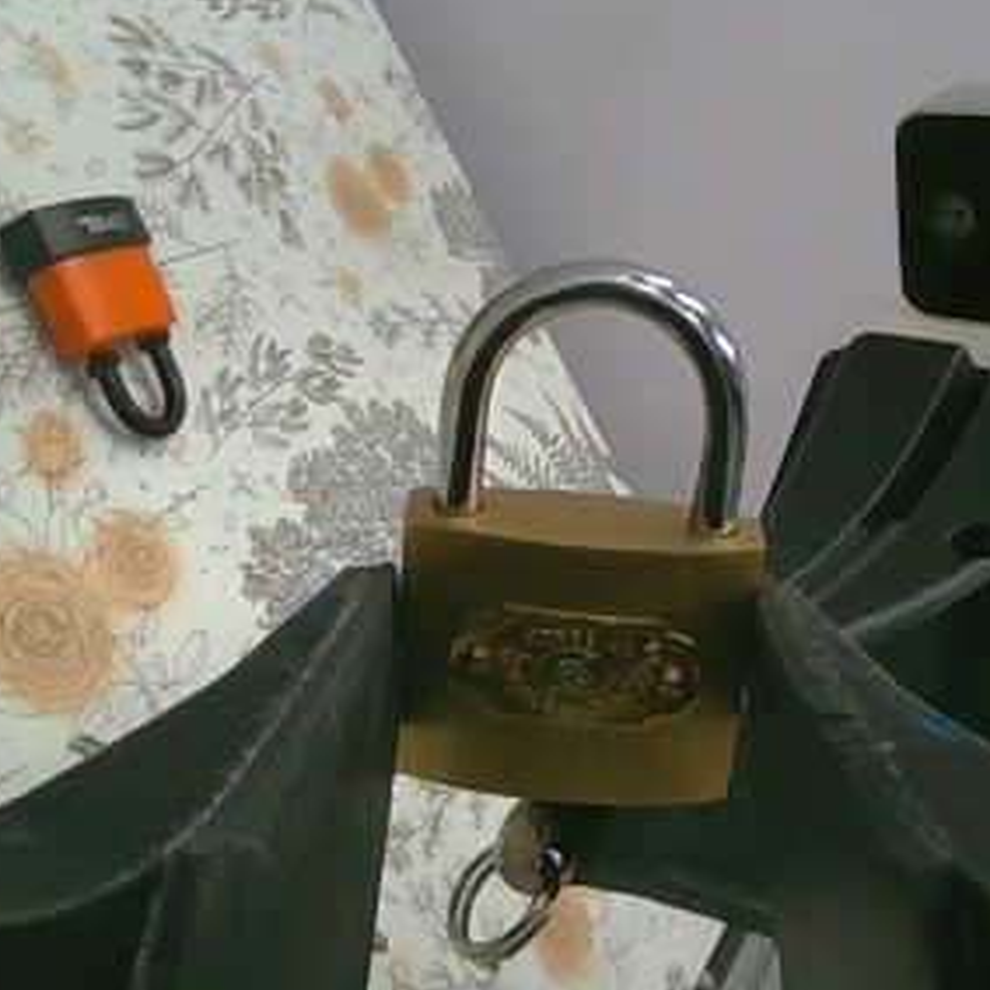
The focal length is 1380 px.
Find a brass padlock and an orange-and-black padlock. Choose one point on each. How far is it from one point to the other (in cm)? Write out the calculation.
Brass padlock: at (571, 624), depth ≈ 13.8 cm
Orange-and-black padlock: at (82, 260), depth ≈ 39.1 cm
Offset across the image ≈ 15.9 cm
Depth offset = 39.1 - 13.8 = 25.3 cm
Distance = √(offset across the image² + depth offset²) = √(15.9² + 25.3²) = 29.9 cm
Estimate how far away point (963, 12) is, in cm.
62.3
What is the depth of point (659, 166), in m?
0.683
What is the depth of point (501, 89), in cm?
70.2
